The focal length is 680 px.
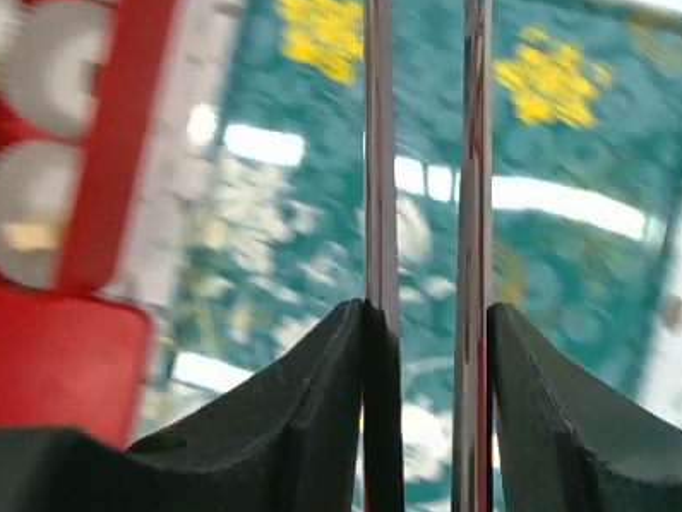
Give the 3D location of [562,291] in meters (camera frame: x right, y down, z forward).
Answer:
(0.125, 0.020, 0.369)

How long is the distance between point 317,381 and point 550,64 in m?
0.318

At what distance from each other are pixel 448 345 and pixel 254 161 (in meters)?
0.152

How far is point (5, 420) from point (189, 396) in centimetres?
11.3

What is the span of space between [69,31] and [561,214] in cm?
29.6

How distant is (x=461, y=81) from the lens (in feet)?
1.223

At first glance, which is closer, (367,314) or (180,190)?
(367,314)

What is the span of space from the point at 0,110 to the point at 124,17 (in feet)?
0.350

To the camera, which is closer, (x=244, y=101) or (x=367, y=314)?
(x=367, y=314)

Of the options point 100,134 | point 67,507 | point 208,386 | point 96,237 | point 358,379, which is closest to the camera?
point 67,507

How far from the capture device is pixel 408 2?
1.234 feet

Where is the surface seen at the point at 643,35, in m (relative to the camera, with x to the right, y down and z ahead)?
(0.169, -0.124, 0.356)

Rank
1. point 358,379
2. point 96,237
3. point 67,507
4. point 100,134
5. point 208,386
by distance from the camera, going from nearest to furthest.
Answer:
point 67,507
point 358,379
point 100,134
point 96,237
point 208,386

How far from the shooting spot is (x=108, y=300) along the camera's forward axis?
415 mm

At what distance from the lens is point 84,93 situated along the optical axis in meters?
0.406

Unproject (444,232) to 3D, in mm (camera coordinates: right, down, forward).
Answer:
(59, -14, 378)

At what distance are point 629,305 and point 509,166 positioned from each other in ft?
0.341

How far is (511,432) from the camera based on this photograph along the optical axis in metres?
0.104

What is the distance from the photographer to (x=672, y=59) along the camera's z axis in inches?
13.95

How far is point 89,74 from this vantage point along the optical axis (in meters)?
0.406

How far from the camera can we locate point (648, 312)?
362 millimetres

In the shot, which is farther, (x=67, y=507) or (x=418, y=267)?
(x=418, y=267)

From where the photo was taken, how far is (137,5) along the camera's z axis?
0.358 metres
